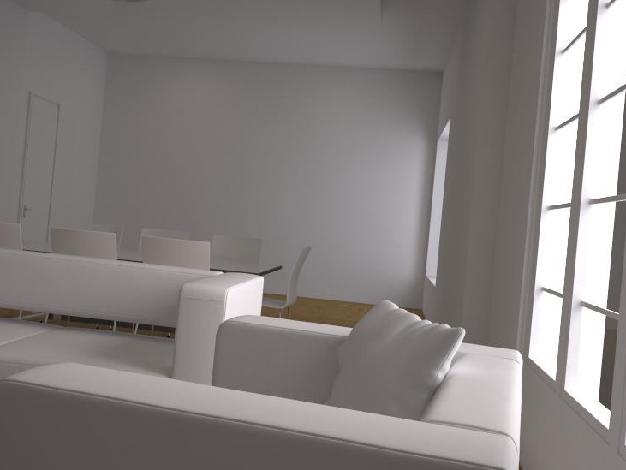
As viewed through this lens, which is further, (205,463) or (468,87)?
(468,87)

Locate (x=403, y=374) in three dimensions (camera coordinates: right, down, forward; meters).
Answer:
(0.18, 0.28, 1.57)

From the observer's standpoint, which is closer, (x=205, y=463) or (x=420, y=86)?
(x=205, y=463)

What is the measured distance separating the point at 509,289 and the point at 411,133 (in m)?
6.84

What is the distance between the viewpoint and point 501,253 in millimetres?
5141

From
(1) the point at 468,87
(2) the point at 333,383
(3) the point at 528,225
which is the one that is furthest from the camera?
(1) the point at 468,87

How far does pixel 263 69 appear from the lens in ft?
37.7

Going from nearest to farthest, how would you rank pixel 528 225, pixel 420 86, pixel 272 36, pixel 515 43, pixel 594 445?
pixel 594 445 → pixel 528 225 → pixel 515 43 → pixel 272 36 → pixel 420 86

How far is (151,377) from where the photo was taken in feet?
4.01

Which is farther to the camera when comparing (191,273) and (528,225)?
(528,225)

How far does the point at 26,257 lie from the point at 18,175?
6306mm

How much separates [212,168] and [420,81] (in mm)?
3382

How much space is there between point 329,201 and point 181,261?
21.2 ft

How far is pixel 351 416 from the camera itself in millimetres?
1099

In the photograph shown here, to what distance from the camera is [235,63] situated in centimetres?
1154

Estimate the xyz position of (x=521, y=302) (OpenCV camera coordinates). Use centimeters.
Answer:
(109, 35, 406)

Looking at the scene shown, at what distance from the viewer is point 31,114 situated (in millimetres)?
9396

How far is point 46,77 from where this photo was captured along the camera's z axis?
9.76 m

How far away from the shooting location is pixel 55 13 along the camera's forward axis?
948cm

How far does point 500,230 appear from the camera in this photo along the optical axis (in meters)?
5.27

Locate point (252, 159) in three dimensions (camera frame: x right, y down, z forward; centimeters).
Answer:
(-93, -115, 1152)

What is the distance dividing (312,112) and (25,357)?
8995 millimetres

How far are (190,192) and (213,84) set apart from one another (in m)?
1.70
